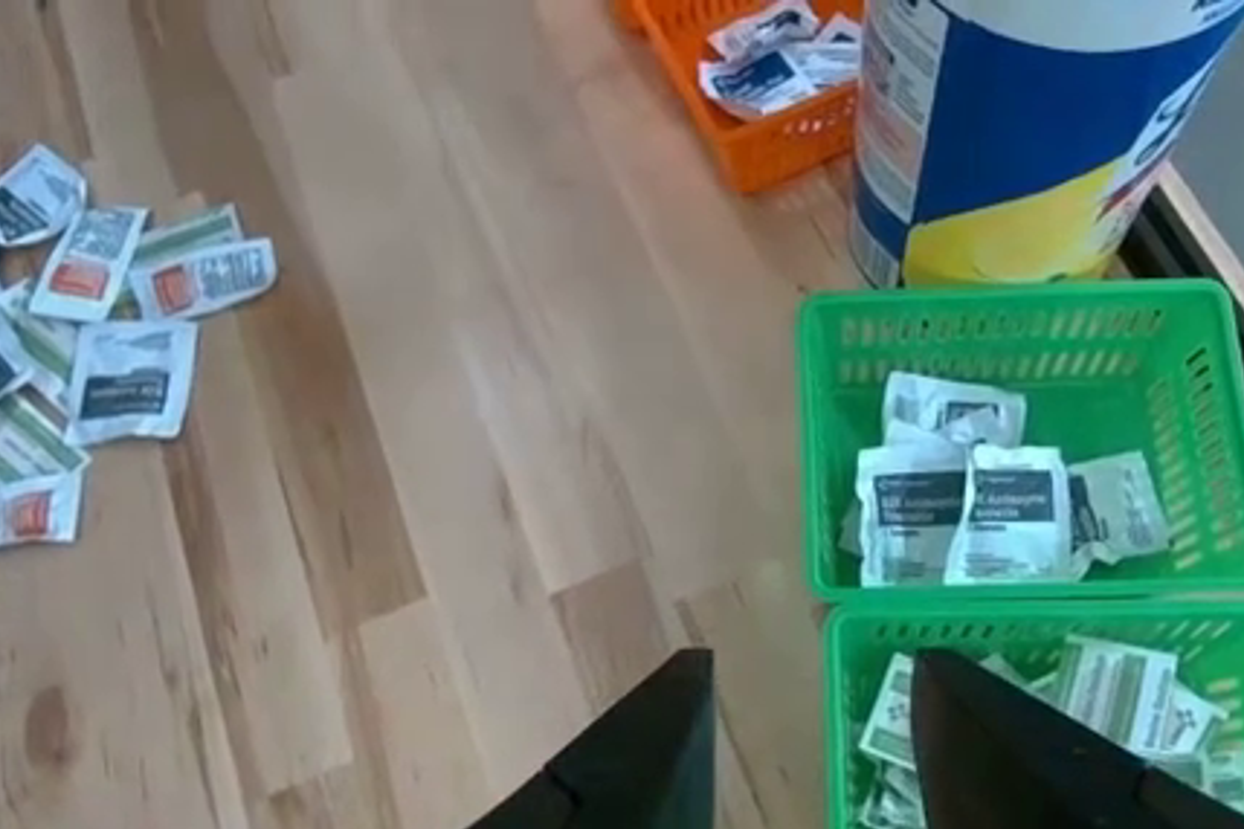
Operator: Would the white antiseptic packet at 134,357 mostly fit inside a crop of the image's right half? Format: JSON
Robot: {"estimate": "no"}
Operator: Is the claim 'the white antiseptic packet at 134,357 is not on the left side of the photo' correct? Format: JSON
Robot: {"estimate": "no"}
